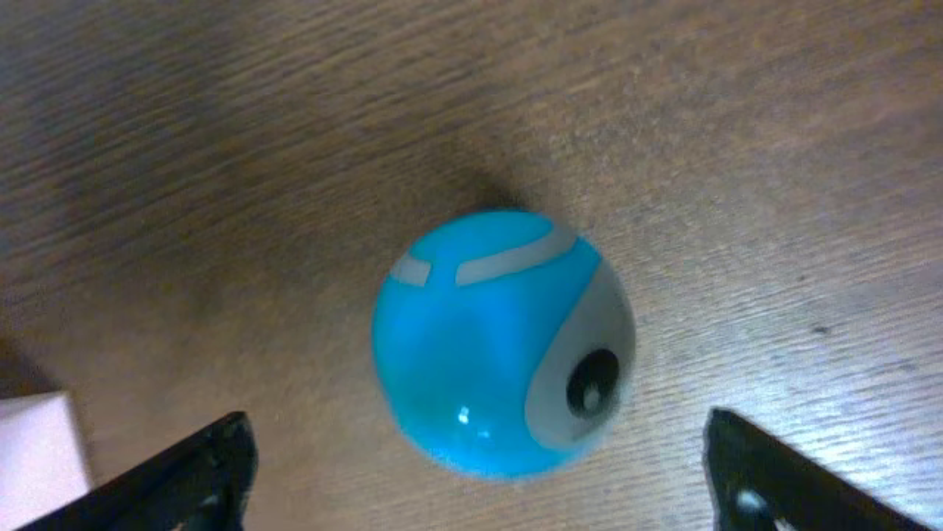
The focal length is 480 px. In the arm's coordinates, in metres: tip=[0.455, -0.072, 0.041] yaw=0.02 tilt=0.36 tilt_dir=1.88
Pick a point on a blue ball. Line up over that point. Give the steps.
Blue ball: at (506, 331)
Spot straight below the gripper: (466, 439)
Offset right in the image ~ 0.008 m
Offset up in the image ~ 0.024 m
Image right, in the arm's axes = (cos(yaw), sin(yaw)) = (cos(0.02), sin(0.02)) = (1.000, 0.020)
Image up, in the arm's axes = (-sin(yaw), cos(yaw)) = (-0.020, 1.000)
Move = offset right * image right + offset up * image up = 0.008 * (1.000, 0.020) + 0.024 * (-0.020, 1.000) = (0.008, 0.024) m
New position = tip + move = (0.455, -0.072) + (0.008, 0.024) = (0.463, -0.048) m
Distance to move = sqrt(0.008**2 + 0.024**2) = 0.025 m
Lined up before the move (within 0.02 m)? 0.025 >= 0.02, so no
